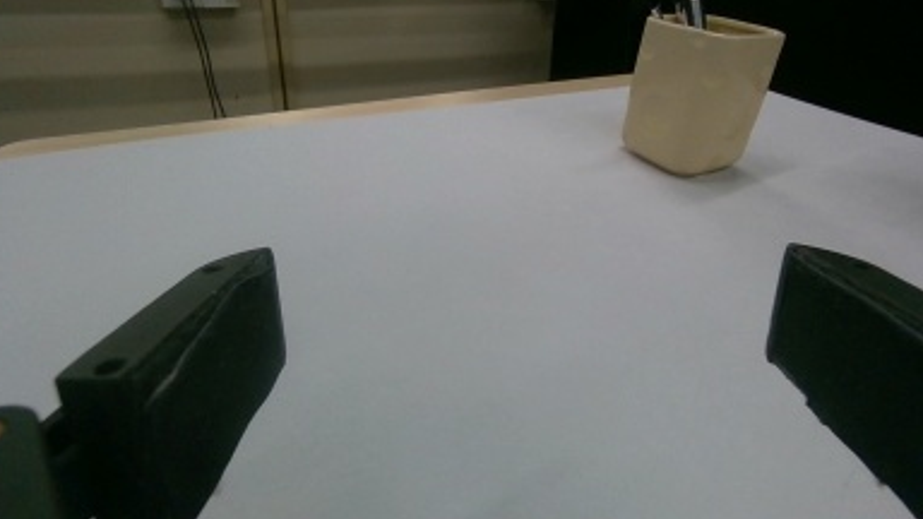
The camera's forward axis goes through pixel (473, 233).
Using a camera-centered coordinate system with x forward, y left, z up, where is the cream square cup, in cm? [36.3, -16.1, 11.6]
